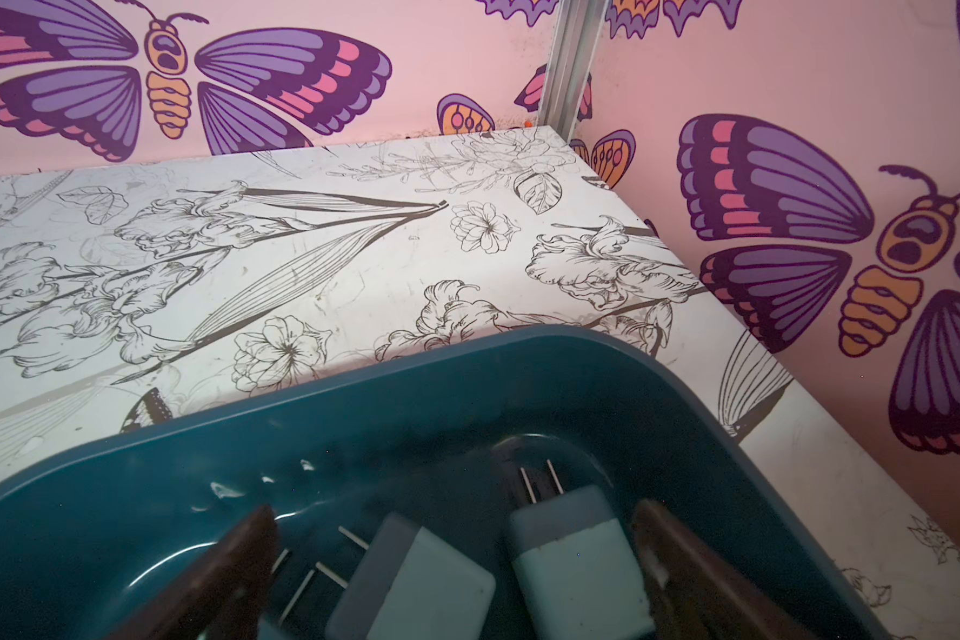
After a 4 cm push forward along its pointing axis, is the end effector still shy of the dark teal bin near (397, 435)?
yep
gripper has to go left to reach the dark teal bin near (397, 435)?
yep
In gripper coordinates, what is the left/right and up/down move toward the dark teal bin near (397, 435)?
2.7 cm to the left / 2.7 cm down
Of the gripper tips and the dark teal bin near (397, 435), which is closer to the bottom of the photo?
the gripper tips
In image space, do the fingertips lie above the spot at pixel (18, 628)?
yep
